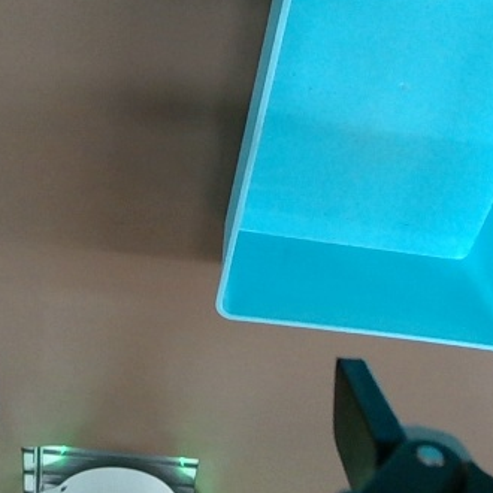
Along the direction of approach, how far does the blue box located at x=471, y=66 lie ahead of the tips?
~27.7 cm
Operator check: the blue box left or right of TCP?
right
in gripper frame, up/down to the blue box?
up by 10.0 cm
